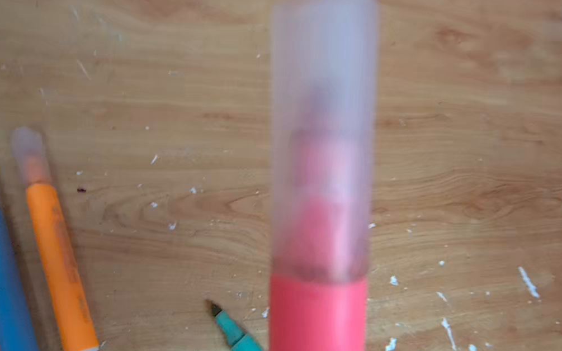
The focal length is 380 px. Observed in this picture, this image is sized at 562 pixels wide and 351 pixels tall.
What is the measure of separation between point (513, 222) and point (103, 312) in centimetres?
34.4

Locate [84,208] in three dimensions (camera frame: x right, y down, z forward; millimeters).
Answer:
(-121, 20, 239)

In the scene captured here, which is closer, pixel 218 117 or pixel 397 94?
pixel 218 117

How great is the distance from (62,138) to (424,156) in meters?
0.285

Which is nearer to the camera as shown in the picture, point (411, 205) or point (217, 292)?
point (217, 292)

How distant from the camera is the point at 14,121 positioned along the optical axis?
25.1 cm

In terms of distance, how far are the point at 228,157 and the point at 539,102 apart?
37.2 cm

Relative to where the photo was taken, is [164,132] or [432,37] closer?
[164,132]

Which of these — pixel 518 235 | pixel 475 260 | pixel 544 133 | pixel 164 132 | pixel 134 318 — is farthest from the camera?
pixel 544 133

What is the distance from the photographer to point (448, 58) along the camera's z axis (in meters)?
0.409

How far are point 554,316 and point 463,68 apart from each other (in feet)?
0.815

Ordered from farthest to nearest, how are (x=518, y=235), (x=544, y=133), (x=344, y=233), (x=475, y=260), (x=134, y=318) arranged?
1. (x=544, y=133)
2. (x=518, y=235)
3. (x=475, y=260)
4. (x=134, y=318)
5. (x=344, y=233)

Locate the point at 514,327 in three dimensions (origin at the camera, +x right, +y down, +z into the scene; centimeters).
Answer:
(19.2, 11.7, 28.9)

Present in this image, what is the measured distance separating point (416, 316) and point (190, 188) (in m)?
0.187

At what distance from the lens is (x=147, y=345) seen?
0.703ft

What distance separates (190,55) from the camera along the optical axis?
1.024 ft

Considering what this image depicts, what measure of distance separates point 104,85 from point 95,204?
0.085 metres

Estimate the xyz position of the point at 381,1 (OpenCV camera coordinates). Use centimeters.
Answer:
(10.7, -16.9, 41.5)

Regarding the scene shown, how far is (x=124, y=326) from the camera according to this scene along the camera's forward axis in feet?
0.707

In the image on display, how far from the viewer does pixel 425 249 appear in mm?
297

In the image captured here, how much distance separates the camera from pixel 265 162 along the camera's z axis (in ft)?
0.951

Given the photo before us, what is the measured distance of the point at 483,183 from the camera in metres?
0.348

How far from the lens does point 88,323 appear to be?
0.202m
